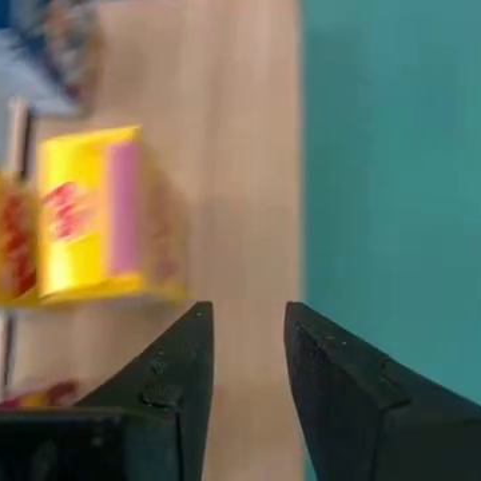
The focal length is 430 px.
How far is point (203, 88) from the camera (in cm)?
31.3
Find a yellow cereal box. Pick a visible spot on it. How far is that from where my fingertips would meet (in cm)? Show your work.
Where the fingertips would meet: pixel (250, 320), depth ≈ 11.0 cm
Yellow cereal box: pixel (110, 226), depth ≈ 17.4 cm
Forward = object depth - fingertip depth = 17.4 - 11.0 = 6.4 cm
Right of the fingertips ≈ -5.0 cm
Down from the fingertips ≈ -2.6 cm
Straight-line distance = √(forward² + right² + down²) = √(6.4² + (-5.0)² + (-2.6)²) = 8.5 cm
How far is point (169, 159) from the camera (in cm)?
30.7
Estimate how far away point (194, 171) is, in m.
0.304
